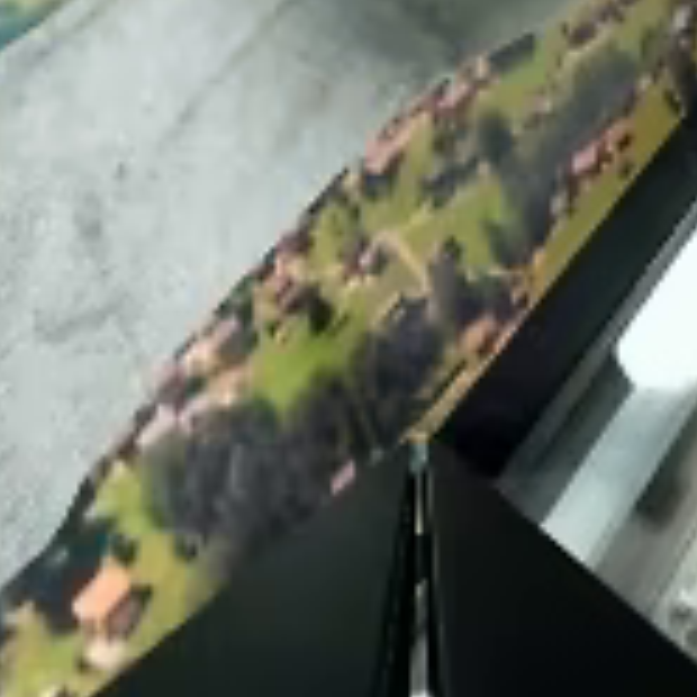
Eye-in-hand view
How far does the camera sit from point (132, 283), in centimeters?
50 cm
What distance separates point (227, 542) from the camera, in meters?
0.56 m
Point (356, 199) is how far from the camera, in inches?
24 in
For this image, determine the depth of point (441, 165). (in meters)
0.64 m
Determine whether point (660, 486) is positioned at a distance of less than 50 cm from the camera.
No
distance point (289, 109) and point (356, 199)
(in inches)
3 in
